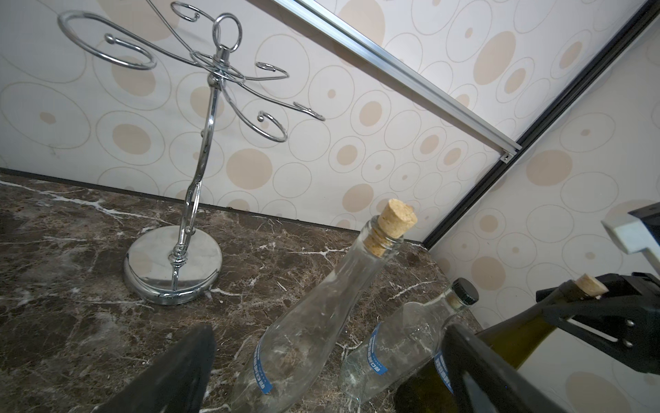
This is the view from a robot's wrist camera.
Q: What distance separates point (179,396) from the camera? Reply in plain English.
A: Point (179,396) appears at a camera distance of 0.076 metres.
Q: Is point (330,86) nearer the camera than point (439,358), or is it the reverse? Reply in plain English.
A: Of point (330,86) and point (439,358), the lower depth value goes to point (439,358).
Q: what depth is point (186,352) at
Reply in plain English.
A: Along the camera's viewing axis, point (186,352) is 0.078 metres out.
Q: Report the depth value at point (217,310). Reply in plain English.
A: The camera is separated from point (217,310) by 0.385 metres.
Q: nearer the camera? point (561,195) or point (244,314)
Reply in plain English.
A: Of point (561,195) and point (244,314), nearest the camera position is point (244,314).
Q: Using depth, how far is point (244,314) from point (561,195)? Reply in plain English.
A: distance from point (244,314) to point (561,195) is roughly 0.878 metres
